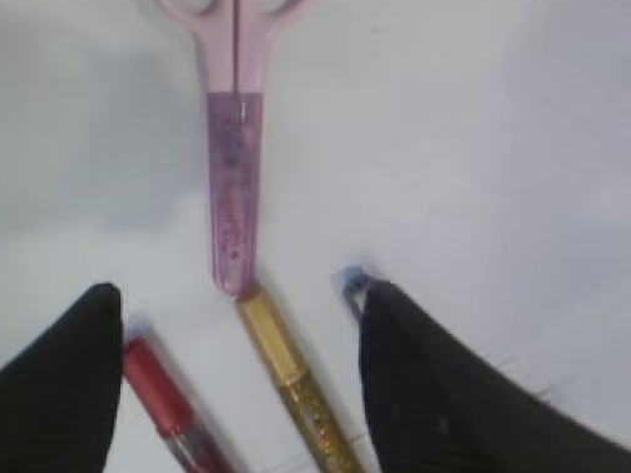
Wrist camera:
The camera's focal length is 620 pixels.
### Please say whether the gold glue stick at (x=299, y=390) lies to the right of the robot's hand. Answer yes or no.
yes

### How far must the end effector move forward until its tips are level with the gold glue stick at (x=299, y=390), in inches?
roughly 2.6 inches

